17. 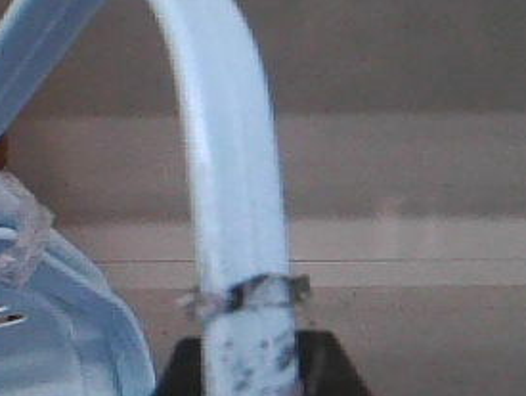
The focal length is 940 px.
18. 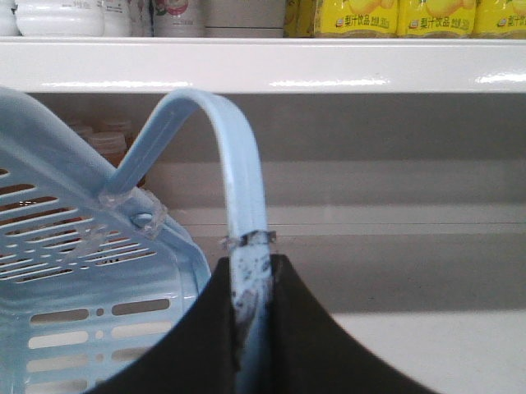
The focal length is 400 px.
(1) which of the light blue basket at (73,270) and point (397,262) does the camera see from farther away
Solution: point (397,262)
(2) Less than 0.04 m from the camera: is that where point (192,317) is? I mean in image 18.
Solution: no
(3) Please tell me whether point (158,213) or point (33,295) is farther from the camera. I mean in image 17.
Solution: point (158,213)
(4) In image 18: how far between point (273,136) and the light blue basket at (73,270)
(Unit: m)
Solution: 0.372 m
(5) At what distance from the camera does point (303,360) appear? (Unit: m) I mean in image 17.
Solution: 0.113 m
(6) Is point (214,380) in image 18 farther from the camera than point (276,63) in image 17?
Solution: no
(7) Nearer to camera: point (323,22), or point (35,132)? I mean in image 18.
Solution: point (35,132)
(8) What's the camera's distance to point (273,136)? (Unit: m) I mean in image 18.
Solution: 0.600 m
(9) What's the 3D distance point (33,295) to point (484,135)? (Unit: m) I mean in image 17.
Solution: 0.414 m
